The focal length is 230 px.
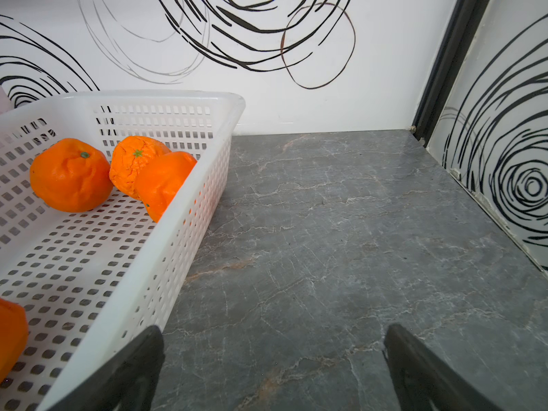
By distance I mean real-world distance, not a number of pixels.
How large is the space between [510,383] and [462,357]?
2.8cm

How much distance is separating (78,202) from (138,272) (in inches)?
8.46

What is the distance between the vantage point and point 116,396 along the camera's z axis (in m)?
0.07

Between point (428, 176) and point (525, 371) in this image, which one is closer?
point (525, 371)

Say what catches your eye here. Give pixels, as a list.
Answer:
- white perforated basket [167,97]

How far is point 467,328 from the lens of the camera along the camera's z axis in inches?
7.10

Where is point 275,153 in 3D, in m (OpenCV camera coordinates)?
(0.002, -0.080, 0.378)

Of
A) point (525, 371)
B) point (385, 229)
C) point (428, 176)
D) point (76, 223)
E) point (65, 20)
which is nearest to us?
point (525, 371)

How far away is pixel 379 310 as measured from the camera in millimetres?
193

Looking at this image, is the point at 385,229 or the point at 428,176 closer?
the point at 385,229

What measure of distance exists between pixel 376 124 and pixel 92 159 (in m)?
0.47

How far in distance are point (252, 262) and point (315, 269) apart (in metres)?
0.06

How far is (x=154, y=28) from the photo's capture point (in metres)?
0.38

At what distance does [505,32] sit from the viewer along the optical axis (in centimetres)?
29.9

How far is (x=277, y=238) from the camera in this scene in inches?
9.97

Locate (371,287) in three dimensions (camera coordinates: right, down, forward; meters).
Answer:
(0.088, 0.070, 0.208)

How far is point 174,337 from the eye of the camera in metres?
0.19

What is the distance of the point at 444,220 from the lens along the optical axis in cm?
25.7
